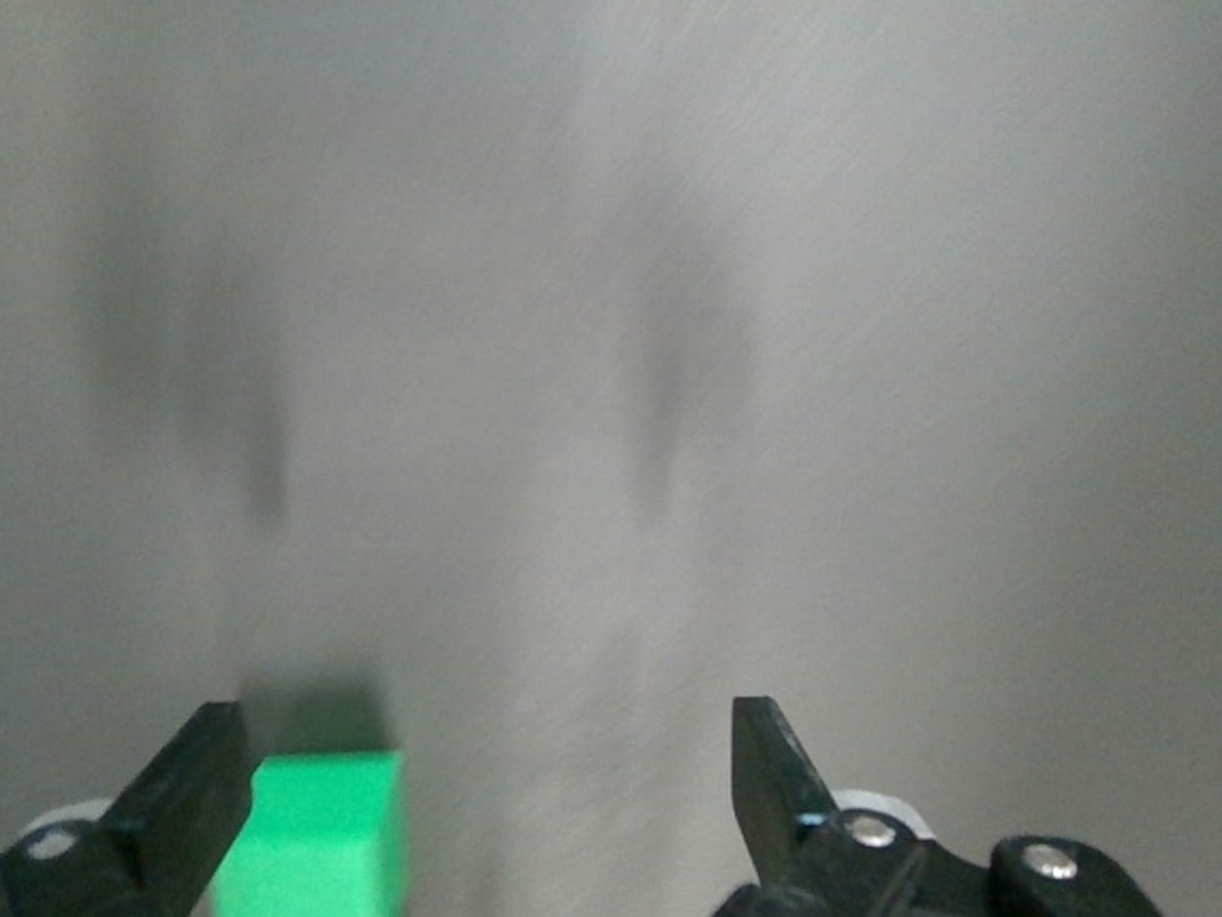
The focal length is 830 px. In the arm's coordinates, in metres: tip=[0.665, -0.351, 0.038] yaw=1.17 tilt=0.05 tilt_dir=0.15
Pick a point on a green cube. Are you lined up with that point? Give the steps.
Green cube: at (306, 851)
Spot straight below the gripper: (499, 661)
Gap right in the picture ≈ -0.040 m
Gap up in the picture ≈ -0.026 m
Picture right, in the arm's axes = (cos(yaw), sin(yaw)) = (cos(1.17), sin(1.17)) = (0.390, 0.921)
Picture up, in the arm's axes = (-sin(yaw), cos(yaw)) = (-0.921, 0.390)
Move = gap right × picture right + gap up × picture up = -0.040 × (0.390, 0.921) + (-0.026) × (-0.921, 0.390) = (0.008, -0.047) m
Goal = tip + move = (0.665, -0.351) + (0.008, -0.047) = (0.673, -0.398) m
Length of the move = √(0.008² + (-0.047)²) = 0.048 m
Lined up (within 0.02 m)? 0.048 ≥ 0.02, so no
